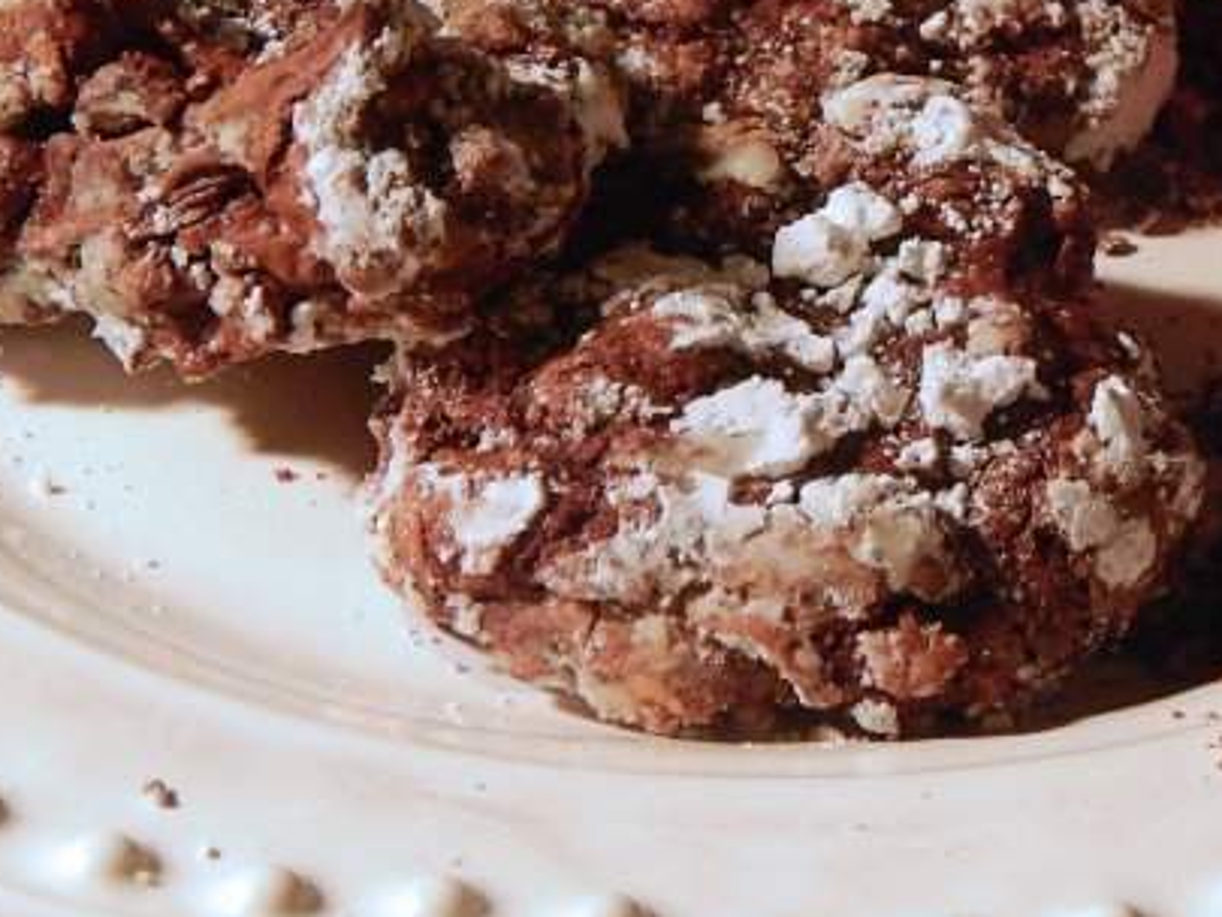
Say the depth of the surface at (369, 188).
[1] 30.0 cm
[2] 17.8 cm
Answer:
[1] 30.0 cm
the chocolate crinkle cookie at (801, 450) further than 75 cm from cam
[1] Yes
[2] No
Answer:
[2] No
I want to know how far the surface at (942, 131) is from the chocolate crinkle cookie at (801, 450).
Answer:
3.3 cm
